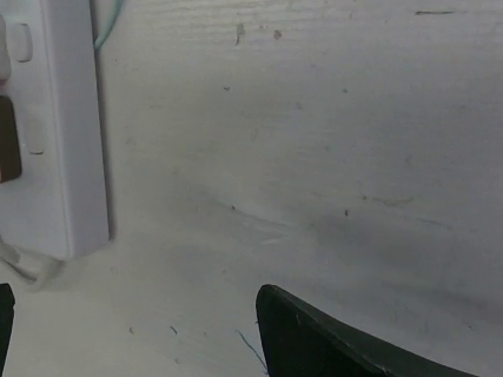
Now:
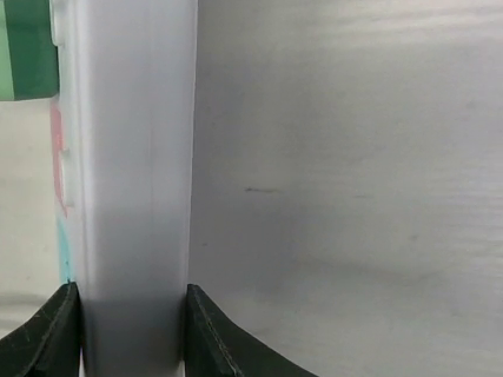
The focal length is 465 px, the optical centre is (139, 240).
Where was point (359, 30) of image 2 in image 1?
out of view
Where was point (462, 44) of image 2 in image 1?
out of view
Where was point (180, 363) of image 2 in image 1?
moved
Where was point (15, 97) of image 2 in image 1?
moved
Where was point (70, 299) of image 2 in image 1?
on the gripper
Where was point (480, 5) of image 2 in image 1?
out of view
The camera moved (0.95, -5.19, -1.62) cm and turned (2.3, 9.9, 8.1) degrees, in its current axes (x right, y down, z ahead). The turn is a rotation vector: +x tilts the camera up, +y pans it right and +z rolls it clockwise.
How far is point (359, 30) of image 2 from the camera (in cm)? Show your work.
In image 1: out of view, so can't triangulate
Depth ≈ 13.5 cm
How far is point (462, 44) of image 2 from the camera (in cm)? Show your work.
In image 1: out of view, so can't triangulate
Depth ≈ 12.5 cm
